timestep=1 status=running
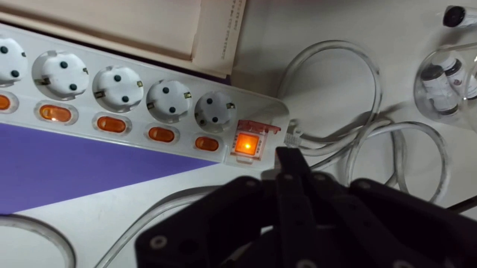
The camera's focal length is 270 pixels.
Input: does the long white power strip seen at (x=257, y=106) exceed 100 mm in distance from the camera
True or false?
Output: true
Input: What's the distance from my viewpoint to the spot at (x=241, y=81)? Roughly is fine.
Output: 295 mm
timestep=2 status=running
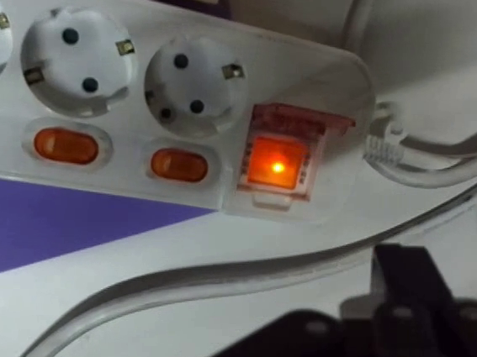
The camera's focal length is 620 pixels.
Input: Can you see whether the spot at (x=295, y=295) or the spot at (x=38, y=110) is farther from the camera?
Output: the spot at (x=295, y=295)
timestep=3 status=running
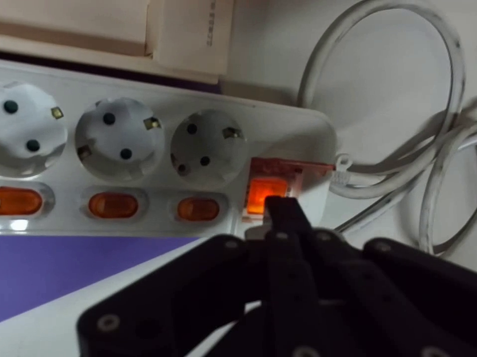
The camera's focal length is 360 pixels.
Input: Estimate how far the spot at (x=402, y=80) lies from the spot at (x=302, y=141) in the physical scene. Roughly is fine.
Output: 122 mm
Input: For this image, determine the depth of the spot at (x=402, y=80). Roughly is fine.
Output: 268 mm
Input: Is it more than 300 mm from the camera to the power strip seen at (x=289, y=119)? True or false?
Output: false
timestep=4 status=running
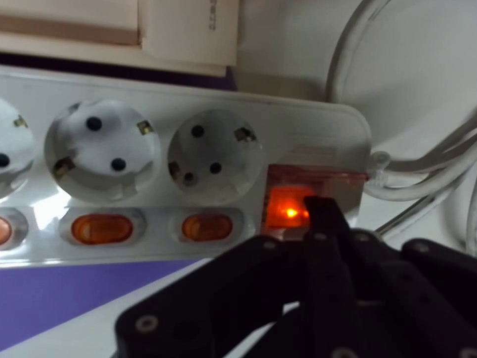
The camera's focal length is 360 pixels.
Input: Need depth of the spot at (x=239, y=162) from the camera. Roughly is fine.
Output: 168 mm
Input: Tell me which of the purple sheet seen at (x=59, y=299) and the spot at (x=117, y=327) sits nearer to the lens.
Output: the spot at (x=117, y=327)
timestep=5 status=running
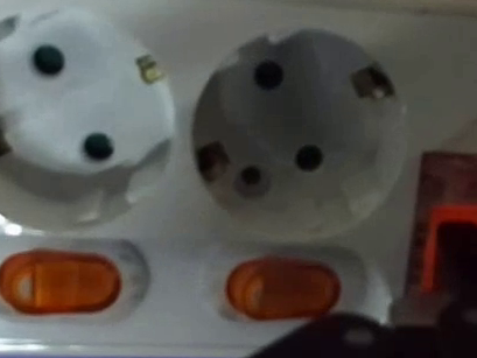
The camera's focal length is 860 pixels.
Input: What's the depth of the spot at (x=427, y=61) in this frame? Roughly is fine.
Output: 152 mm
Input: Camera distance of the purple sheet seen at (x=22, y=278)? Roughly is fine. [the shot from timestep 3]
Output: 195 mm
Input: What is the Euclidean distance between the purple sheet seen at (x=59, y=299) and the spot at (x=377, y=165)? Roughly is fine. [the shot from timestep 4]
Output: 181 mm
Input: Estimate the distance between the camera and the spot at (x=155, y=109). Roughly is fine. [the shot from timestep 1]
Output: 253 mm
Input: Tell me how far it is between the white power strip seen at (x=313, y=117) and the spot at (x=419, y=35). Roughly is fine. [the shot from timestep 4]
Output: 108 mm
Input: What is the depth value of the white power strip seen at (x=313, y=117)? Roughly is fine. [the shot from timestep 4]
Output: 155 mm
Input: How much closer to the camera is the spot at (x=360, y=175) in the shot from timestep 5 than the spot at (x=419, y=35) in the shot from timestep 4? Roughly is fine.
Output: 40 mm
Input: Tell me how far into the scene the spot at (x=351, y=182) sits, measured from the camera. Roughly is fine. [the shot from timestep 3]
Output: 248 mm
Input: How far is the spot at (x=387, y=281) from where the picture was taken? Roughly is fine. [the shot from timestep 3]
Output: 98 mm
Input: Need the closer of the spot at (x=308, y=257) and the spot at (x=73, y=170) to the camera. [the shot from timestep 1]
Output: the spot at (x=308, y=257)
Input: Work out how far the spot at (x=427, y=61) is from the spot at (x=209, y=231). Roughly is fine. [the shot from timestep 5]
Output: 51 mm
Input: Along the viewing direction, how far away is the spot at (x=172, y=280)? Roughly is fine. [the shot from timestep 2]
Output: 296 mm
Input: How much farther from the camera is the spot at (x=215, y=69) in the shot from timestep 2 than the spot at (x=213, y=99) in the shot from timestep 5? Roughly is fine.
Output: 91 mm
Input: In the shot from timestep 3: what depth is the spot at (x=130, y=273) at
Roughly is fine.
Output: 219 mm
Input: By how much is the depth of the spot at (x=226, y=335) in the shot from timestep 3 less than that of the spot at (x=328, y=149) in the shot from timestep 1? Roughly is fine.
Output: 229 mm
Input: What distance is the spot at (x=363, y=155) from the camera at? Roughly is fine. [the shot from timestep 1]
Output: 356 mm
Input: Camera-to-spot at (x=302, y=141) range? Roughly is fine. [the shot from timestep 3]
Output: 196 mm
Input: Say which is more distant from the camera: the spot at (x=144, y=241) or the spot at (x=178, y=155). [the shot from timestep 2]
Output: the spot at (x=144, y=241)
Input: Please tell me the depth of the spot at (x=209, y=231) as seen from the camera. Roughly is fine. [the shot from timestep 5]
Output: 161 mm
